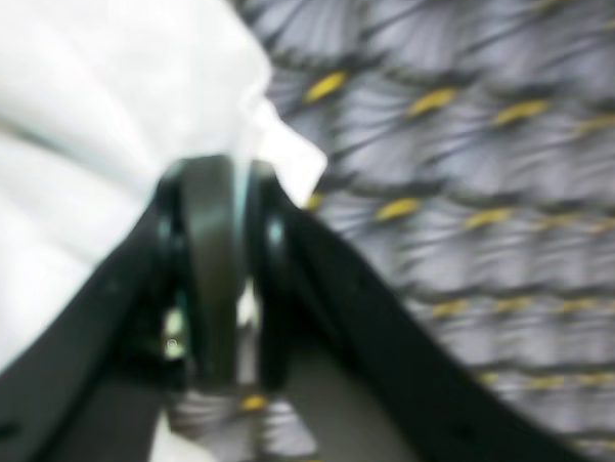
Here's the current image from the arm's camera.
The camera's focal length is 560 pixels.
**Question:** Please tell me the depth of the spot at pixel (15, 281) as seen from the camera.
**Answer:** Roughly 4.6 in.

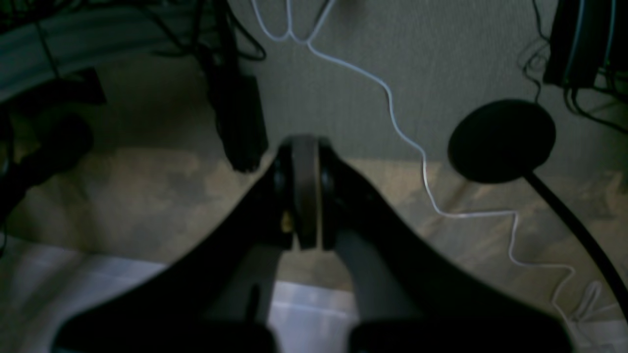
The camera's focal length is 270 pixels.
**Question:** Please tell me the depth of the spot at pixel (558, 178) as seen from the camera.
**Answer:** Roughly 25.7 in.

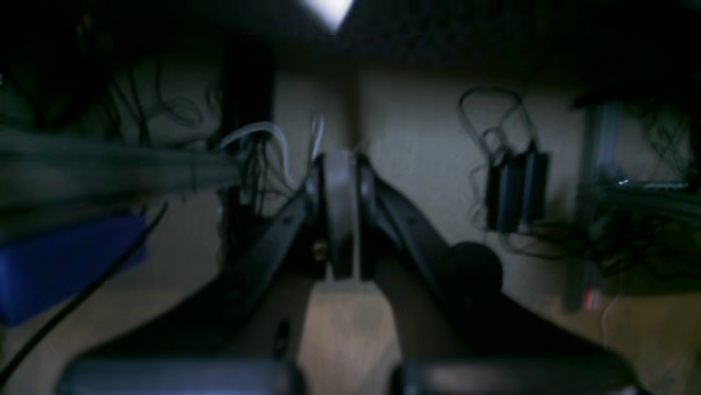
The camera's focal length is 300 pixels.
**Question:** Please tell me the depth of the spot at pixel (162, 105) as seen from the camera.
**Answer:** Roughly 24.7 in.

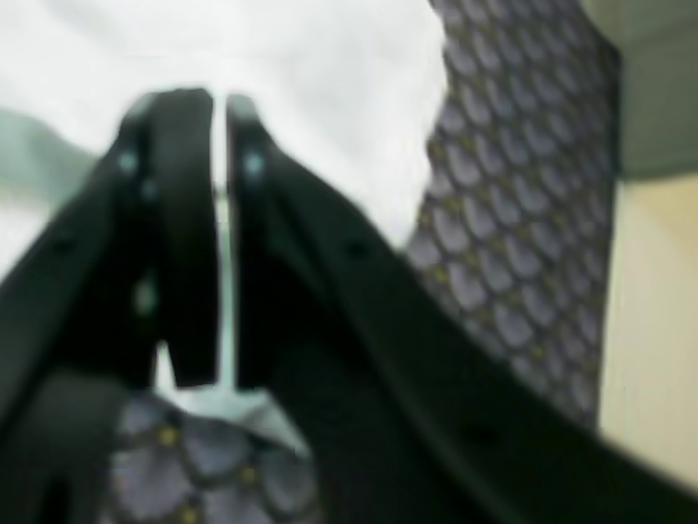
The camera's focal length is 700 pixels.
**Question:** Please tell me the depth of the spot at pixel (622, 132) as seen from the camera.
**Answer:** Roughly 19.8 in.

